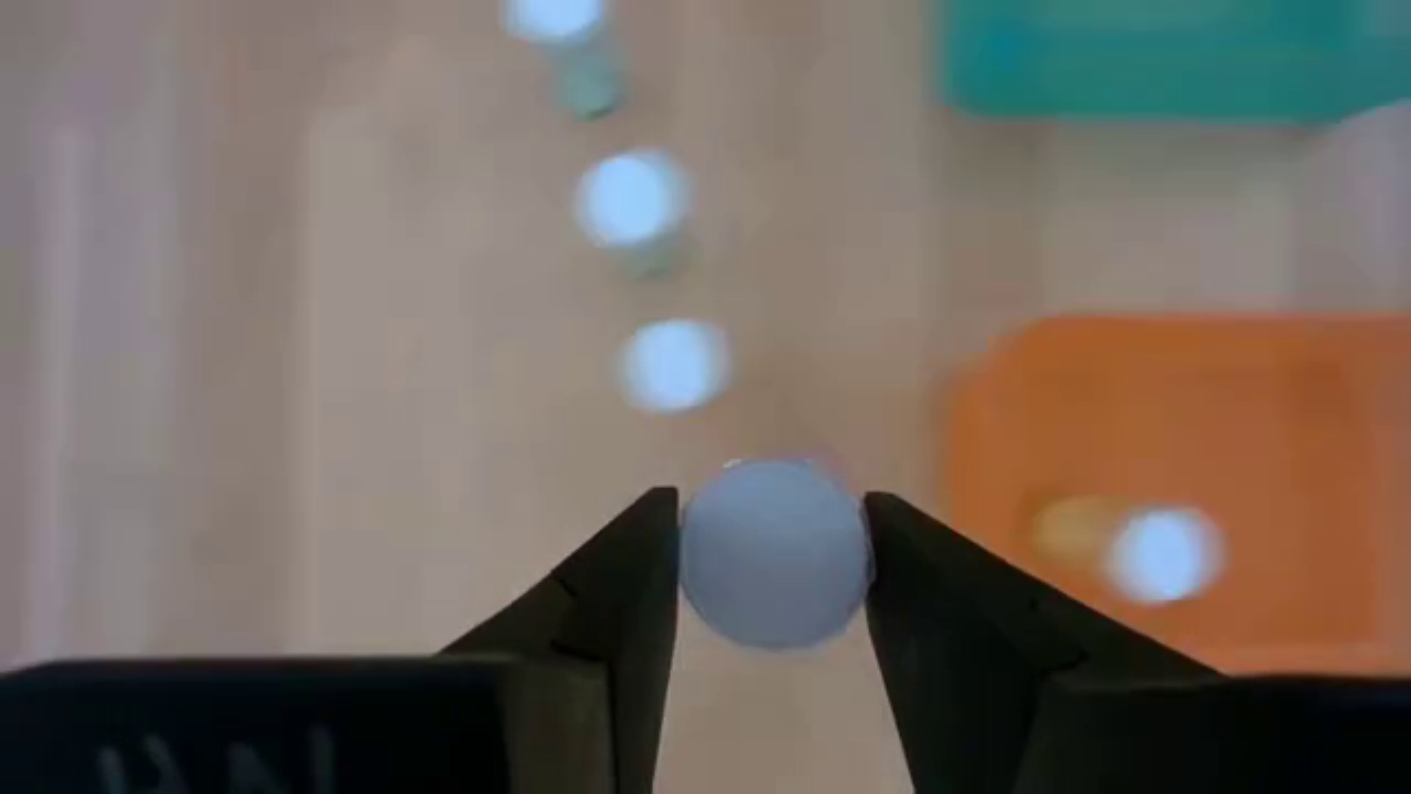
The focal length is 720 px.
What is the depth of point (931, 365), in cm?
27.0
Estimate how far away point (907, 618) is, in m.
0.09
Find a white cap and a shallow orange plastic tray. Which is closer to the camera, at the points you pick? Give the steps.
White cap: pixel (633, 184), depth ≈ 20.7 cm
Shallow orange plastic tray: pixel (1226, 415), depth ≈ 27.1 cm
Depths: 20.7 < 27.1
Closer to the camera: white cap
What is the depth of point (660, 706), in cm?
8.9
